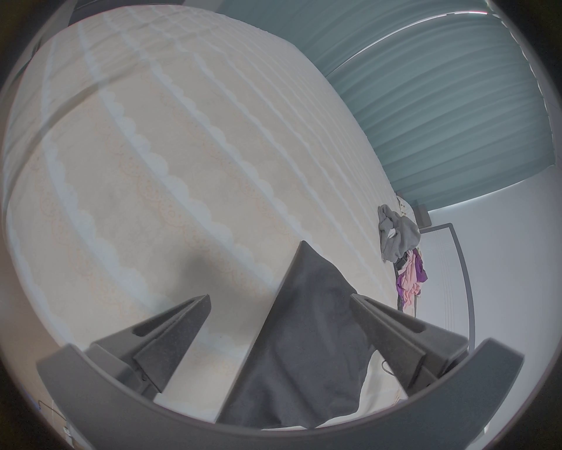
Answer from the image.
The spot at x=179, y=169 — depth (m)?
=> That's 0.117 m.
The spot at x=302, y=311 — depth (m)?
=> That's 0.147 m.
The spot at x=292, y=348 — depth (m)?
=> That's 0.125 m.
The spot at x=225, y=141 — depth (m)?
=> That's 0.155 m.
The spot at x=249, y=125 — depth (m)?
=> That's 0.185 m.
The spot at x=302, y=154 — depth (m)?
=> That's 0.250 m.
